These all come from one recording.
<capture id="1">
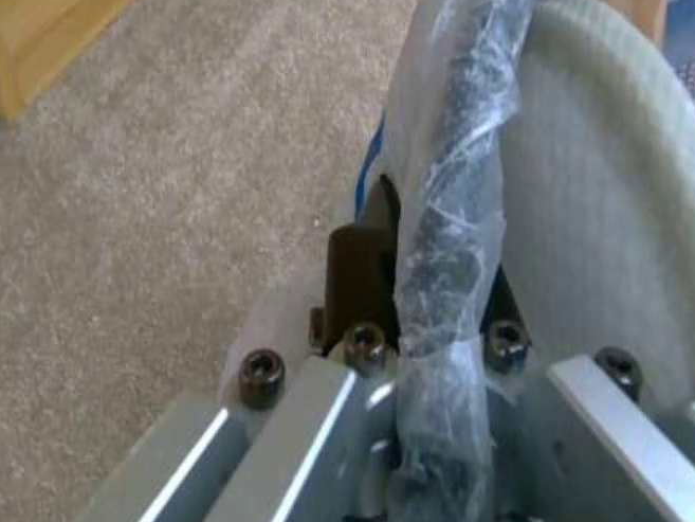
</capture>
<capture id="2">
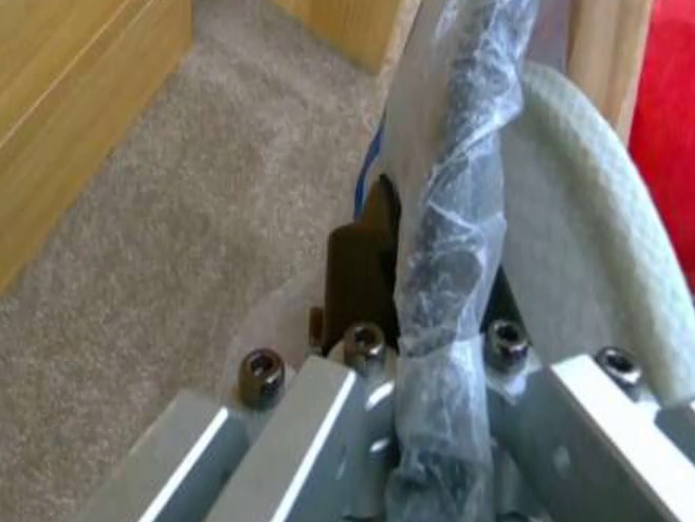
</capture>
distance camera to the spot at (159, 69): 43.4 cm
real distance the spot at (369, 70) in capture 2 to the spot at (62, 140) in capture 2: 28.0 cm
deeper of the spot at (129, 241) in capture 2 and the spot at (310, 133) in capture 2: The spot at (310, 133) in capture 2
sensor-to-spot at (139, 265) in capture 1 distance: 39.3 cm
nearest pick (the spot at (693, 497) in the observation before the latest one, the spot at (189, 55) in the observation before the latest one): The spot at (693, 497) in the observation before the latest one
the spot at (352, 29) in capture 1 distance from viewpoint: 54.0 cm
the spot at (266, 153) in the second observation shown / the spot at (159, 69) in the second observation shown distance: 10.5 cm
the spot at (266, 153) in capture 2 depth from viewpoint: 45.0 cm
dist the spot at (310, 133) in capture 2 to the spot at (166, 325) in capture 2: 18.1 cm
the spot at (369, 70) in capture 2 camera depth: 50.6 cm
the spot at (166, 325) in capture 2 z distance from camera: 37.9 cm
